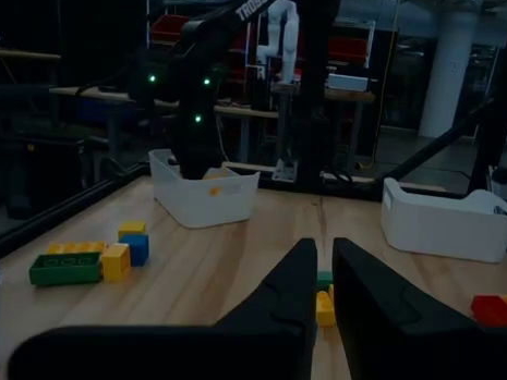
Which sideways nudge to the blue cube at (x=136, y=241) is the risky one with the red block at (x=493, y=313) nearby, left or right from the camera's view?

Right.

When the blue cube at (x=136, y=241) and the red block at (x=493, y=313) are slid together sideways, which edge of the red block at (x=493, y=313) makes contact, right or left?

Left.

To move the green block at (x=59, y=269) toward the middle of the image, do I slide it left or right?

Right.

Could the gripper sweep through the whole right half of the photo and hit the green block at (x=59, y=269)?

No.

